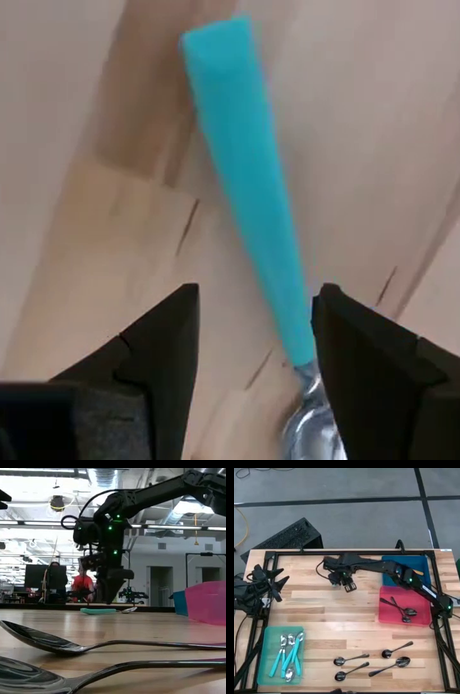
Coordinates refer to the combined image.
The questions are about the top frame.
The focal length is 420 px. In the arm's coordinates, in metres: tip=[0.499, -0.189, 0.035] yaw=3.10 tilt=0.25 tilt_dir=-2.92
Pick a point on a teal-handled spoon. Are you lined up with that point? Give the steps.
Teal-handled spoon: at (247, 179)
Where the gripper would land: (210, 247)
Gap right in the image ~ 0.006 m
Gap up in the image ~ 0.028 m
Image right, in the arm's axes = (cos(yaw), sin(yaw)) = (cos(3.10), sin(3.10)) = (-0.999, 0.042)
Image up, in the arm's axes = (-sin(yaw), cos(yaw)) = (-0.042, -0.999)
Move = gap right * image right + gap up * image up = 0.006 * (-0.999, 0.042) + 0.028 * (-0.042, -0.999) = (-0.007, -0.028) m
Goal = tip + move = (0.499, -0.189) + (-0.007, -0.028) = (0.492, -0.217) m
Distance to move = sqrt((-0.007)**2 + (-0.028)**2) = 0.029 m
Lined up (within 0.02 m)? 0.029 >= 0.02, so no
